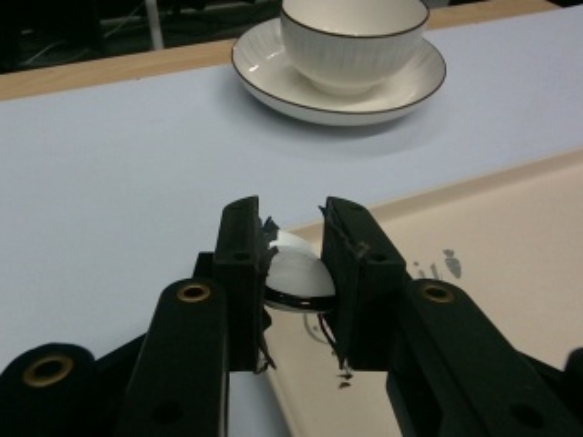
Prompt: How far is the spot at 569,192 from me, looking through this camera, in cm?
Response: 28.9 centimetres

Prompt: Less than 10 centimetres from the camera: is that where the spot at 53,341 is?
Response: no

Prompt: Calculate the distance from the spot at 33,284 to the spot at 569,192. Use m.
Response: 0.349 metres

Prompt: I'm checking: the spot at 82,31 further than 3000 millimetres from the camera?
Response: no

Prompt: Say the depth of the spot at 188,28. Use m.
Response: 1.888 metres

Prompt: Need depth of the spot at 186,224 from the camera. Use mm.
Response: 247 millimetres

